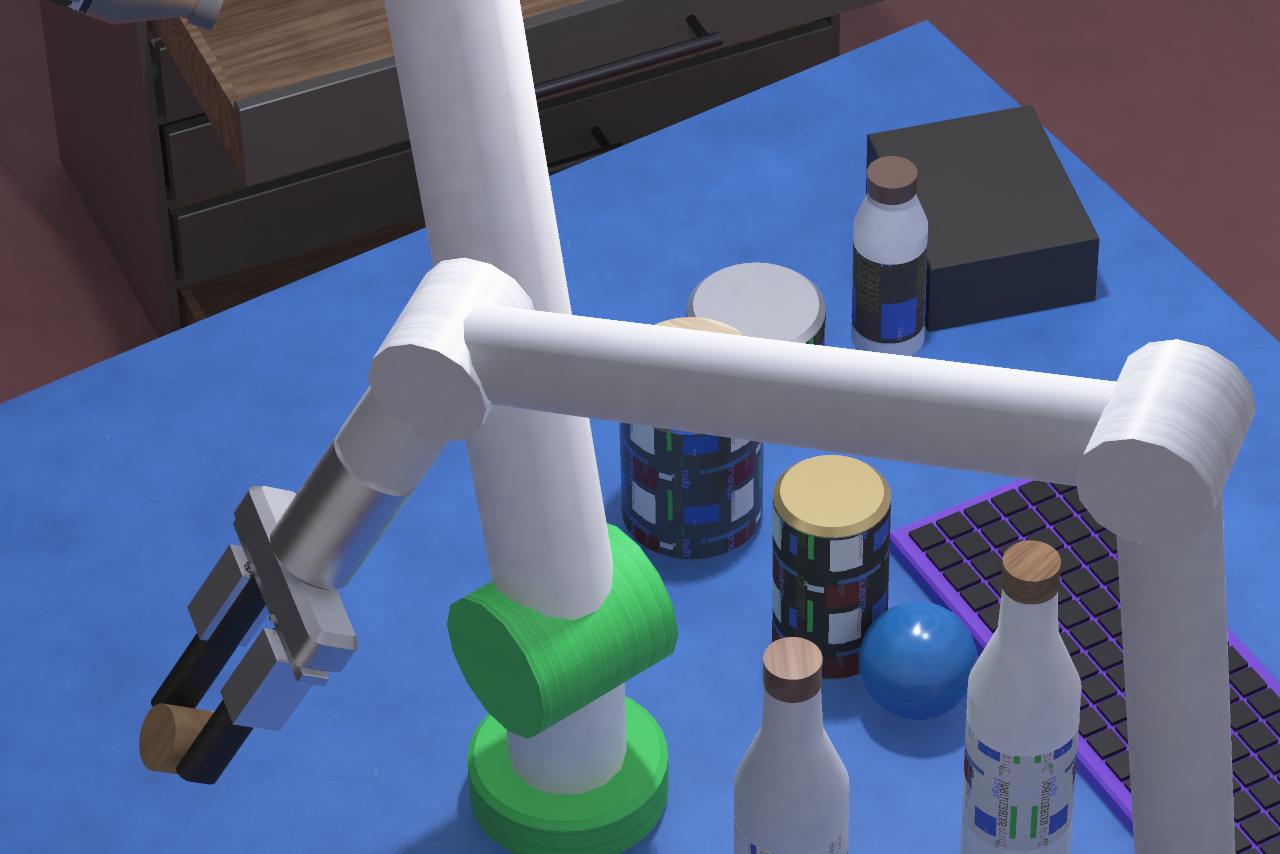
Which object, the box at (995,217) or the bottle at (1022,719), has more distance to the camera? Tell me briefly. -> Looks like the box.
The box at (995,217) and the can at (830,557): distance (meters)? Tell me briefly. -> 0.37 m or so.
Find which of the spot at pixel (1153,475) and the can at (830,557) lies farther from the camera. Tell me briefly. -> Probably the can at (830,557).
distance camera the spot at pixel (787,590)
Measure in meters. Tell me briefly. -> Around 2.65 m.
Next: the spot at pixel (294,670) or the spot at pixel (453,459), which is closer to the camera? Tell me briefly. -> The spot at pixel (294,670) is the nearer one.
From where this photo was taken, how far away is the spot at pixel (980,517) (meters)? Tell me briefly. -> I'd estimate 2.76 m.
